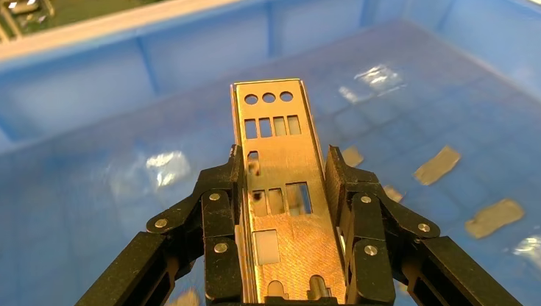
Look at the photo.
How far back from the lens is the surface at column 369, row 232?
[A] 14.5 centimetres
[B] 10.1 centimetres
[B]
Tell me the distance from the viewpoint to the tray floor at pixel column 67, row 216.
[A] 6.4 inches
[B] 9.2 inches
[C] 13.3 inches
[B]
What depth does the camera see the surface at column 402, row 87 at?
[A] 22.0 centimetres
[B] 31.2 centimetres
[B]
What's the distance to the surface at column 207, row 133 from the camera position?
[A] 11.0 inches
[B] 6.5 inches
[A]
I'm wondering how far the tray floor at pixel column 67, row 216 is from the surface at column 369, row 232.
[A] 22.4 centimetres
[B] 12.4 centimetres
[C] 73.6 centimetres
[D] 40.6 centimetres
[A]
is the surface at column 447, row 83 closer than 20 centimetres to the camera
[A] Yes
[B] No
[B]
